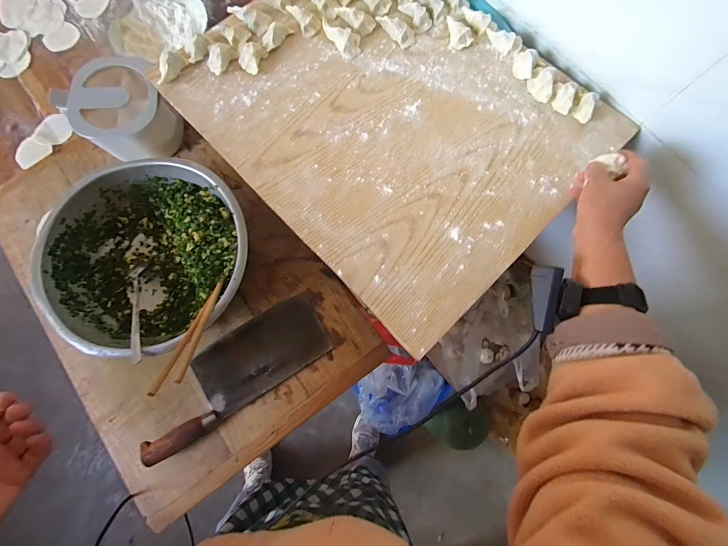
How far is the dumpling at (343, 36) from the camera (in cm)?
50.5
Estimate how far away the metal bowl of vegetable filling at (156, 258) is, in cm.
47.1
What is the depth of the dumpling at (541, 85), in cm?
48.4
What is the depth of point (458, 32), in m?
0.502
